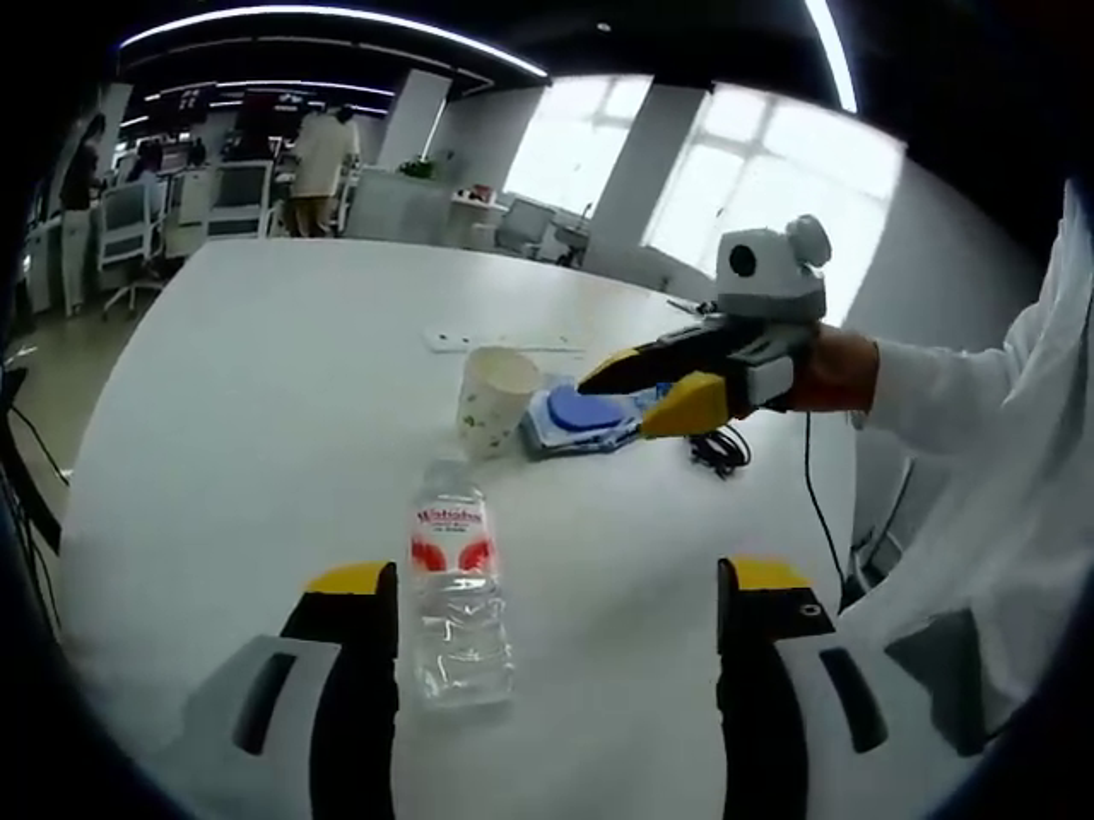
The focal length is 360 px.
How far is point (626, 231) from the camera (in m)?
2.87
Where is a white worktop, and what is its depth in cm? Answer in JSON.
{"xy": [257, 393], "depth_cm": 25.6}
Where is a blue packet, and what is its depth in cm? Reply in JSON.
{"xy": [578, 417], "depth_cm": 40.7}
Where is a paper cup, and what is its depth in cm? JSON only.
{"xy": [496, 398], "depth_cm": 27.9}
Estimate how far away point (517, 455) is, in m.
0.34
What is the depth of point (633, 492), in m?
0.35
